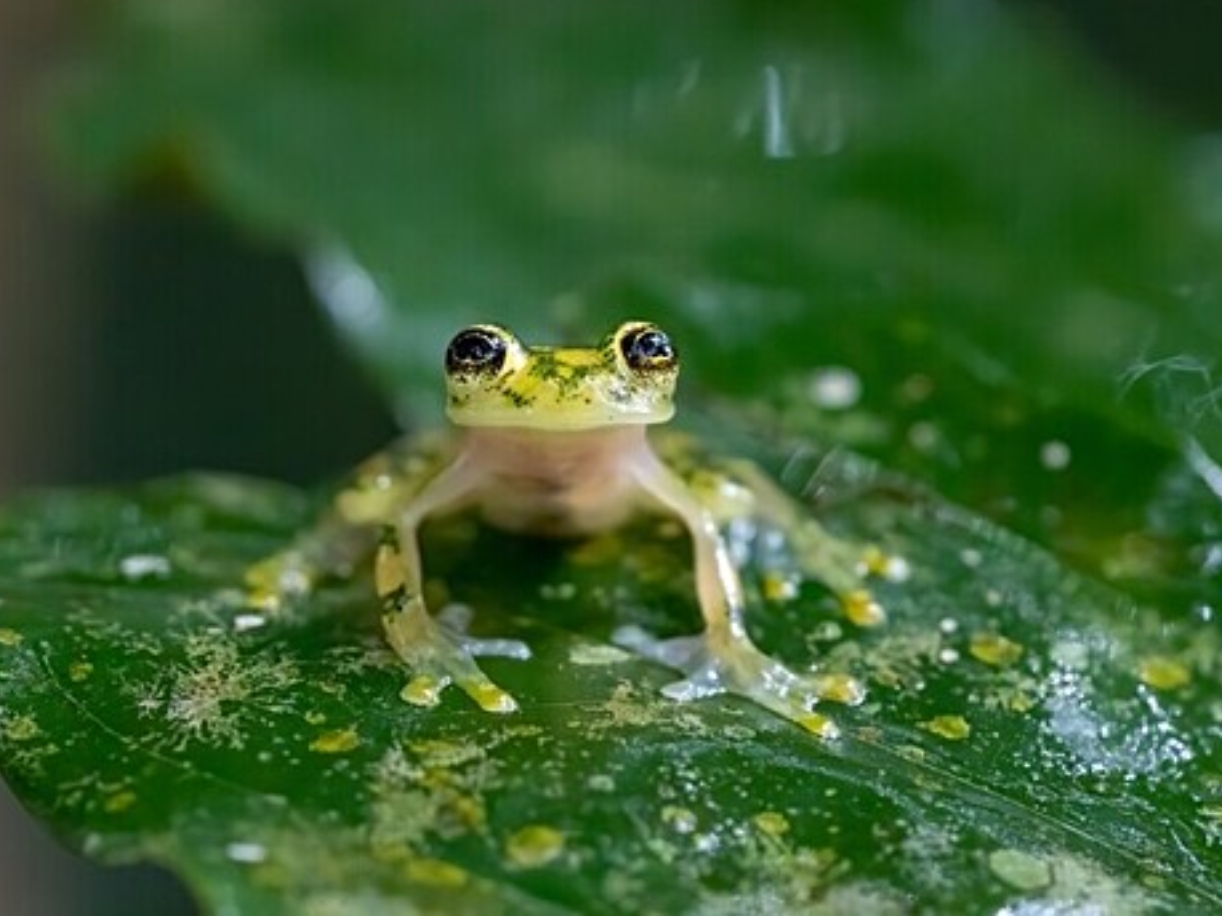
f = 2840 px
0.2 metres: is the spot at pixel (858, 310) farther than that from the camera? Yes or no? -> No.
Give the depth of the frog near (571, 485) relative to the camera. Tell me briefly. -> Along the camera's viewing axis, the frog near (571, 485) is 9.8 centimetres out.
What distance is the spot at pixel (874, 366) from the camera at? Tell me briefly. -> The camera is separated from the spot at pixel (874, 366) by 10.7 centimetres.
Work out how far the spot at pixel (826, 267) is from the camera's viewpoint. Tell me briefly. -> The spot at pixel (826, 267) is at a depth of 11.5 centimetres.
